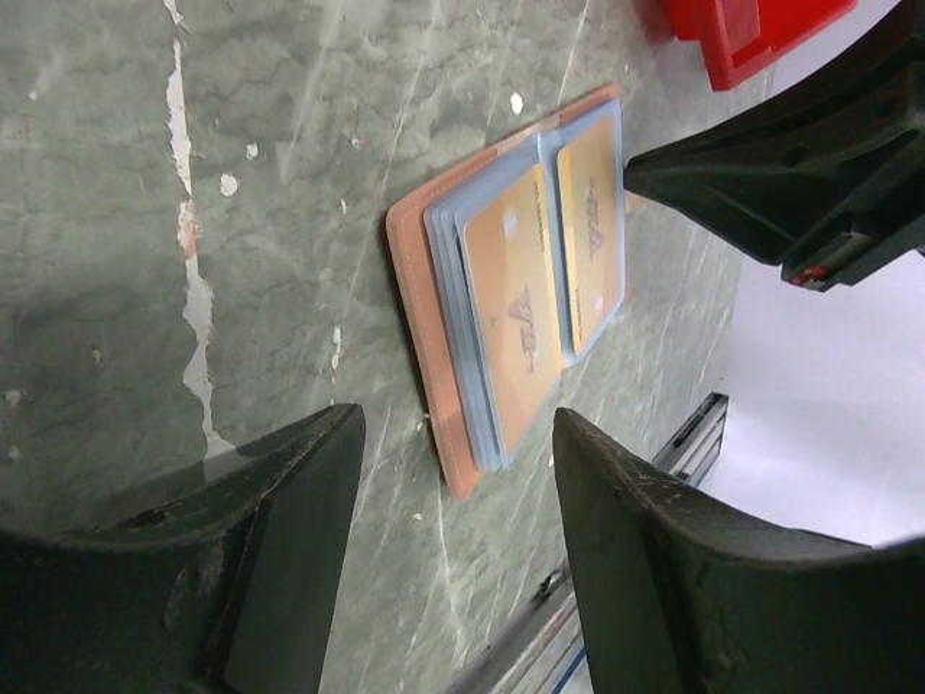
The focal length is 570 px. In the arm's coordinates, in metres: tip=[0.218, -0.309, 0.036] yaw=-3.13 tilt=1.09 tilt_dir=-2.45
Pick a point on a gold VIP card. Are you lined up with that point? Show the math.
Gold VIP card: at (506, 239)
Going straight down, the gripper lands at: (388, 401)
Offset right in the image ≈ 0.038 m
Offset up in the image ≈ 0.045 m
Image right, in the arm's axes = (cos(yaw), sin(yaw)) = (cos(-3.13), sin(-3.13)) = (-1.000, -0.012)
Image up, in the arm's axes = (-sin(yaw), cos(yaw)) = (0.012, -1.000)
Move = offset right × image right + offset up × image up = 0.038 × (-1.000, -0.012) + 0.045 × (0.012, -1.000) = (-0.037, -0.045) m
Target = tip + move = (0.218, -0.309) + (-0.037, -0.045) = (0.181, -0.354) m
Distance to move = √((-0.037)² + (-0.045)²) = 0.058 m
Lined up (within 0.02 m)? 0.058 ≥ 0.02, so no
